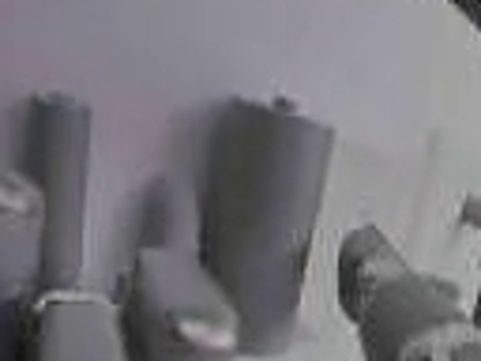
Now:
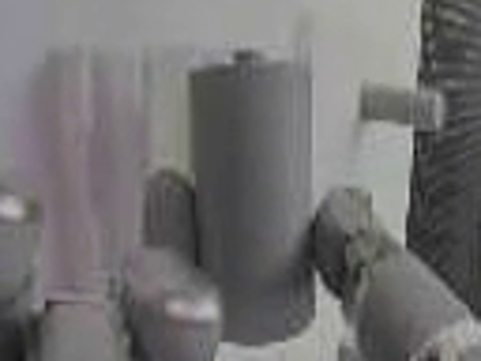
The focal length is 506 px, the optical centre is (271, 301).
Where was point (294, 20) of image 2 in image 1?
[427, 131]
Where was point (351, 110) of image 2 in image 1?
[452, 214]
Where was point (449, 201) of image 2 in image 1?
out of view
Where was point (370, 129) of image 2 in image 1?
[462, 230]
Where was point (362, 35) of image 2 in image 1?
[471, 151]
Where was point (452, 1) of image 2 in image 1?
out of view
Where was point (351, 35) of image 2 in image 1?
[463, 149]
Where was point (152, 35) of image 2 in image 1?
[334, 123]
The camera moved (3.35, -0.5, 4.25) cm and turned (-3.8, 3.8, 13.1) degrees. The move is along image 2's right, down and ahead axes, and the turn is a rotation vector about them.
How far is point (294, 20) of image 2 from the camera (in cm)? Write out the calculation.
In image 1: (427, 131)
Lens distortion: too large to triangulate
Depth ≈ 19.8 cm
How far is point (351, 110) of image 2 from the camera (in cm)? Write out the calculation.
In image 1: (452, 214)
Lens distortion: too large to triangulate
Depth ≈ 25.0 cm
